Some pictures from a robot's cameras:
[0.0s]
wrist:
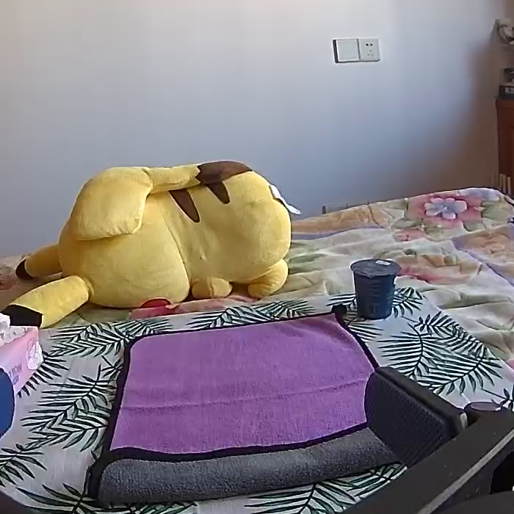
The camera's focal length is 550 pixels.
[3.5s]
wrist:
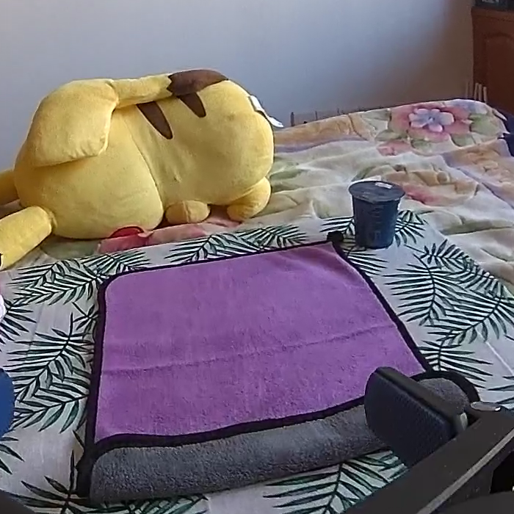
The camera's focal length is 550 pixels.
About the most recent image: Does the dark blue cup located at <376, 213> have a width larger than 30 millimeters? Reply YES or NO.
YES
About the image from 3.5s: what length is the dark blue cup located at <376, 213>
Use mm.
about 81 millimeters
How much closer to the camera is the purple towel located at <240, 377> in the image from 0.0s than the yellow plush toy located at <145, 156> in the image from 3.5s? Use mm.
173 millimeters
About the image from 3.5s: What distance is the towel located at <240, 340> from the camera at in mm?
about 485 millimeters
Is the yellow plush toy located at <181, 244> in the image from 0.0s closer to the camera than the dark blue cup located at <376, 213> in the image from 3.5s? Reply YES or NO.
NO
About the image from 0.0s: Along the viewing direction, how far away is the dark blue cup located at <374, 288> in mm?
about 671 millimeters
